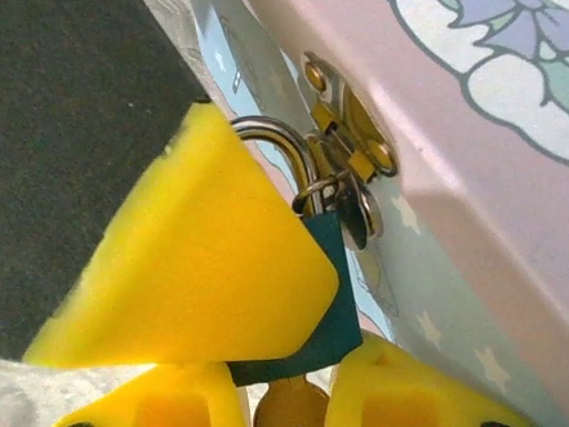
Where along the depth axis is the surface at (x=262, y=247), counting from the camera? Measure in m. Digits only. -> 0.067
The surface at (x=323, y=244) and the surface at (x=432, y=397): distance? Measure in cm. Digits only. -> 2.7
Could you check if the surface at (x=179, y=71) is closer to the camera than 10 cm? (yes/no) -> yes
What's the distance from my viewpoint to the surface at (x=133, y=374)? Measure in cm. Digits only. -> 20.8
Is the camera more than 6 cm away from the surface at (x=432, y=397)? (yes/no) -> yes
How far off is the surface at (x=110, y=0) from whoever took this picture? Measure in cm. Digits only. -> 5.3
